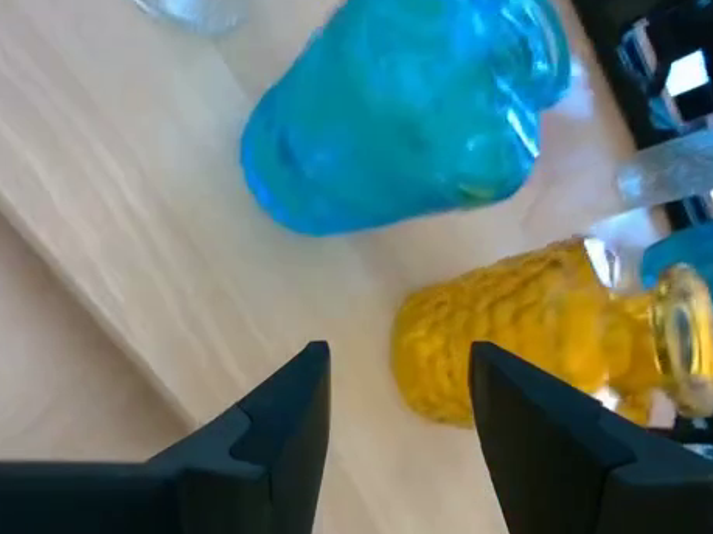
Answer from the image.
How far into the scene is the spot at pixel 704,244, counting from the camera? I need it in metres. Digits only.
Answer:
0.46
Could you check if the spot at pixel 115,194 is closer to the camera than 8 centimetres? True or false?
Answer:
False
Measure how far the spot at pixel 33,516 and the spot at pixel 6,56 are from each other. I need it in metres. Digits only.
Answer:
0.15
